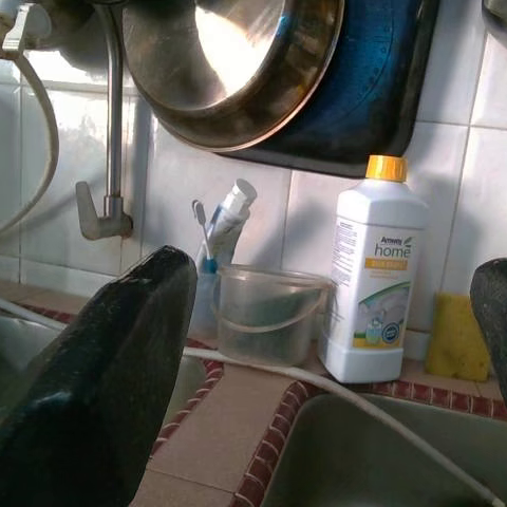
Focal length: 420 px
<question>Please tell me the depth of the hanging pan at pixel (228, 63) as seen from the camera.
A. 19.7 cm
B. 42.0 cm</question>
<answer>B</answer>
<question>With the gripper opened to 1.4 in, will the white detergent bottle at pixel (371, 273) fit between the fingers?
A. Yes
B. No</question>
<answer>B</answer>
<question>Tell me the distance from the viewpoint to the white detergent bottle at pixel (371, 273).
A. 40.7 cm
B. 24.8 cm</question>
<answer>A</answer>
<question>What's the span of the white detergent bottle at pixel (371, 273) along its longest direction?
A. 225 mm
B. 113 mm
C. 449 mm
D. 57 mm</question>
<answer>A</answer>
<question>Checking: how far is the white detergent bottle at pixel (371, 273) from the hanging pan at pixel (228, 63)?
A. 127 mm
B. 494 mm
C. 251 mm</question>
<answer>C</answer>
